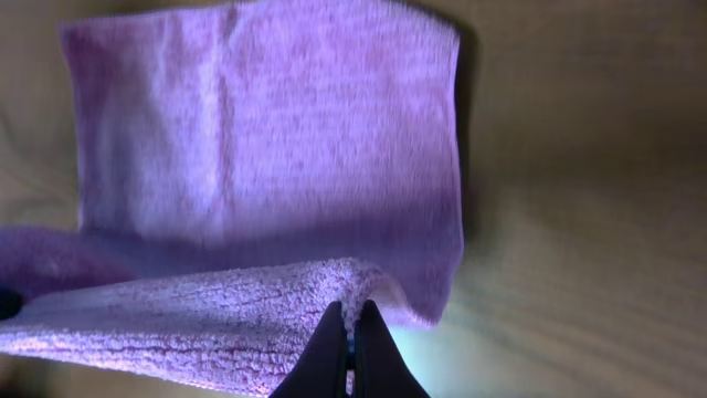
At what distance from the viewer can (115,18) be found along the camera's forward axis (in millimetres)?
274

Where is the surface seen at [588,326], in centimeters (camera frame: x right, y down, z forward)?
(11.1, 6.0, 16.6)

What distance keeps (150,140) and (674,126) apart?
30.6 centimetres

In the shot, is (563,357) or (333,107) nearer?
(563,357)

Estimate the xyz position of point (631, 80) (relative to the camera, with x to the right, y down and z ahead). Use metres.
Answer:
(0.128, -0.053, 0.161)

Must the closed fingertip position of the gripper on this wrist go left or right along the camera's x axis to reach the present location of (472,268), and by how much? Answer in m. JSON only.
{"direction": "right", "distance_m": 0.063}

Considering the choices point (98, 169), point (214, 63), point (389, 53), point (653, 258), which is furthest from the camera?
point (98, 169)

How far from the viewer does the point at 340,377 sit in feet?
0.201

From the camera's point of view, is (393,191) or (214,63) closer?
(393,191)

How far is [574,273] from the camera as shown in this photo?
0.551 feet

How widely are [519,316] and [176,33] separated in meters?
0.278

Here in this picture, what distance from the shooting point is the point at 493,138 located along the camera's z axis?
18.1cm

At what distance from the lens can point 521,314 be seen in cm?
17.6

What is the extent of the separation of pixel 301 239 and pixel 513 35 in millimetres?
157

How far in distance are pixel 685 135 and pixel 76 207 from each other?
0.397 meters

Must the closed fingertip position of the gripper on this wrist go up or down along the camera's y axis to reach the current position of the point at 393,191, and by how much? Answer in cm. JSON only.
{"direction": "up", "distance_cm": 3.8}

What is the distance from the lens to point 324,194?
0.683ft

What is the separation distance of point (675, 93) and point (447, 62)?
0.326 feet

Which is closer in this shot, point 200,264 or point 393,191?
point 393,191

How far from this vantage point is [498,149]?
18.0cm

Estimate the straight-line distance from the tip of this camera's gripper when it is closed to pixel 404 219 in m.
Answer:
0.106

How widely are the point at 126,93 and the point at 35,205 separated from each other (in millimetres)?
140

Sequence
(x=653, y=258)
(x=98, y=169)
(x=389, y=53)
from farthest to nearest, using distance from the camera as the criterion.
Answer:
1. (x=98, y=169)
2. (x=389, y=53)
3. (x=653, y=258)

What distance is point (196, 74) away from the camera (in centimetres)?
24.0

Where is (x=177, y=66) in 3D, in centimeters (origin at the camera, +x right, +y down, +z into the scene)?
(-12.0, -9.1, 24.7)

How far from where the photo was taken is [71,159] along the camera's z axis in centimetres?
29.5

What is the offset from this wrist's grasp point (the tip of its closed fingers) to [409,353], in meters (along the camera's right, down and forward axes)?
(0.033, 0.050, 0.100)
